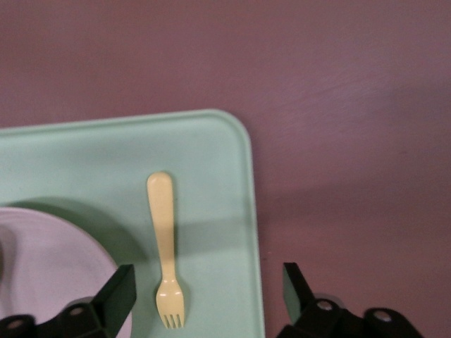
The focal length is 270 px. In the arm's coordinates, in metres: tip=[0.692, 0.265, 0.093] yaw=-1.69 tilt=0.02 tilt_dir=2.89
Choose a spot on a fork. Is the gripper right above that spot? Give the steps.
Fork: at (170, 295)
Going straight down, the gripper lands at: (214, 221)
Error right in the picture ≈ -0.044 m
Error up in the picture ≈ -0.071 m
Picture right, in the arm's axes = (cos(yaw), sin(yaw)) = (cos(-1.69), sin(-1.69)) = (-0.119, -0.993)
Picture up, in the arm's axes = (-sin(yaw), cos(yaw)) = (0.993, -0.119)
Move = error right · picture right + error up · picture up = -0.044 · (-0.119, -0.993) + (-0.071) · (0.993, -0.119) = (-0.065, 0.052) m
Target = tip + move = (0.692, 0.265) + (-0.065, 0.052) = (0.627, 0.317) m
Length of the move = √((-0.065)² + 0.052²) = 0.083 m
Lined up (within 0.02 m)? 0.083 ≥ 0.02, so no
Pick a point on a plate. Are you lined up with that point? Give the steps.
Plate: at (55, 265)
Going straight down, the gripper lands at: (214, 221)
Error right in the picture ≈ -0.148 m
Error up in the picture ≈ -0.039 m
Picture right, in the arm's axes = (cos(yaw), sin(yaw)) = (cos(-1.69), sin(-1.69)) = (-0.119, -0.993)
Picture up, in the arm's axes = (-sin(yaw), cos(yaw)) = (0.993, -0.119)
Move = error right · picture right + error up · picture up = -0.148 · (-0.119, -0.993) + (-0.039) · (0.993, -0.119) = (-0.021, 0.152) m
Target = tip + move = (0.692, 0.265) + (-0.021, 0.152) = (0.671, 0.417) m
Length of the move = √((-0.021)² + 0.152²) = 0.153 m
Lined up (within 0.02 m)? 0.153 ≥ 0.02, so no
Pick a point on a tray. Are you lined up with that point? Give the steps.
Tray: at (82, 172)
Going straight down, the gripper lands at: (214, 221)
Error right in the picture ≈ -0.117 m
Error up in the picture ≈ 0.047 m
Picture right, in the arm's axes = (cos(yaw), sin(yaw)) = (cos(-1.69), sin(-1.69)) = (-0.119, -0.993)
Picture up, in the arm's axes = (-sin(yaw), cos(yaw)) = (0.993, -0.119)
Move = error right · picture right + error up · picture up = -0.117 · (-0.119, -0.993) + 0.047 · (0.993, -0.119) = (0.061, 0.111) m
Target = tip + move = (0.692, 0.265) + (0.061, 0.111) = (0.753, 0.376) m
Length of the move = √(0.061² + 0.111²) = 0.127 m
Lined up (within 0.02 m)? 0.127 ≥ 0.02, so no
